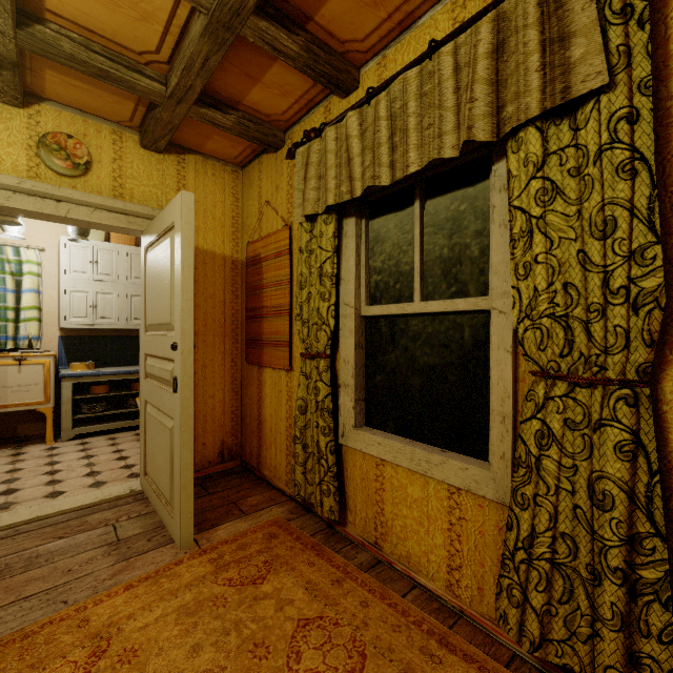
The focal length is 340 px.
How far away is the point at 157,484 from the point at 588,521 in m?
2.48

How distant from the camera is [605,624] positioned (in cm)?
106

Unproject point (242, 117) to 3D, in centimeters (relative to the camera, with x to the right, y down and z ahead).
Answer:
(-69, -161, 247)

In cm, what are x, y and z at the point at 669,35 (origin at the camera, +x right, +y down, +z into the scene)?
(103, -93, 104)

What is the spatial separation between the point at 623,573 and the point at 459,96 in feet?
5.92

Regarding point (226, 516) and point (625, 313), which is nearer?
point (625, 313)

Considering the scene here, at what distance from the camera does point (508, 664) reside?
1326 millimetres

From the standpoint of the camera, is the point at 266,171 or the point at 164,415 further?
the point at 266,171

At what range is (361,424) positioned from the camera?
214 cm

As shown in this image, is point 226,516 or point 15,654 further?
point 226,516

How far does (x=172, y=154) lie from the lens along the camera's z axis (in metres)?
2.89

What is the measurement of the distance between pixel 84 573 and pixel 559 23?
3.20 meters

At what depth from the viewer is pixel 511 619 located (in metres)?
1.28

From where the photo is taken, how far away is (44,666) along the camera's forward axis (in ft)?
4.23

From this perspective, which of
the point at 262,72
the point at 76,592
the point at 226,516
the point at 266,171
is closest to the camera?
the point at 76,592

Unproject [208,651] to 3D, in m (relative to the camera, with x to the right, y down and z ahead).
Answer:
(-0.51, 1.27, 1.35)

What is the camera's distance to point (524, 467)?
1253mm

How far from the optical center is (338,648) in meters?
1.37

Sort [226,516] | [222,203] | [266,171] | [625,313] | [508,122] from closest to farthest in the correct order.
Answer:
[625,313], [508,122], [226,516], [266,171], [222,203]

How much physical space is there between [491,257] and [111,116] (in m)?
2.91

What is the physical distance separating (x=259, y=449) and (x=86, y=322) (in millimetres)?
2956

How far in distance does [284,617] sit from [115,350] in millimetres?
4559

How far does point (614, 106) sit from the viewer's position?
1.03 m
